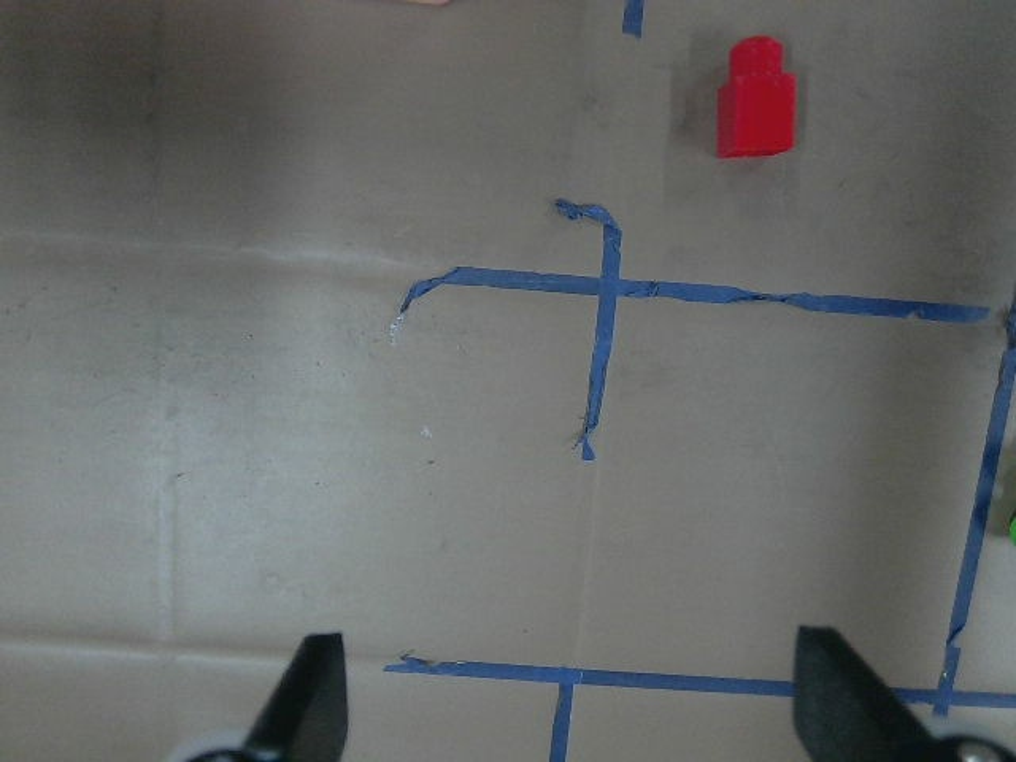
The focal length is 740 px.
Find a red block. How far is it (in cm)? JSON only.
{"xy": [759, 94], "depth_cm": 37.6}
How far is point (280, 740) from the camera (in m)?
0.110
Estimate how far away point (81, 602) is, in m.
0.452
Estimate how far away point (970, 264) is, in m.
0.422
